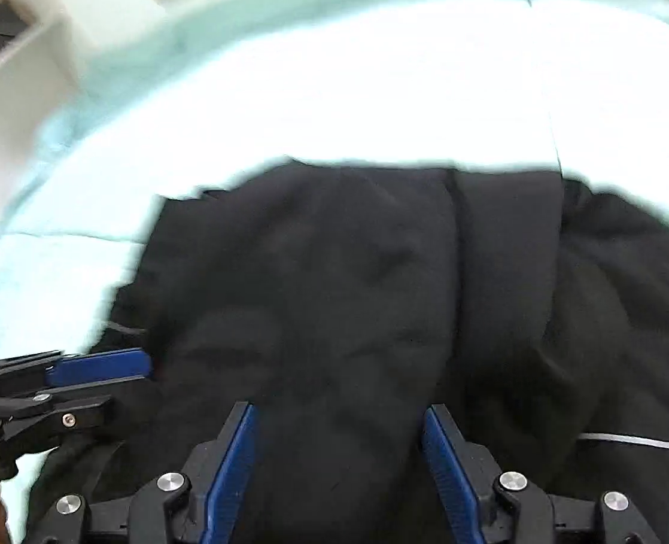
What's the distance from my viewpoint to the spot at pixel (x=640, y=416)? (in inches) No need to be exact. about 6 in
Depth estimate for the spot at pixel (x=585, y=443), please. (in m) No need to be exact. about 0.15 m
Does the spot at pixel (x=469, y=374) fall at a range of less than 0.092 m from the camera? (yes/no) no
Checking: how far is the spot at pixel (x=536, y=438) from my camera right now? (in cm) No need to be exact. about 14 cm
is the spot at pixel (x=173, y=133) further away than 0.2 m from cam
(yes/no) yes
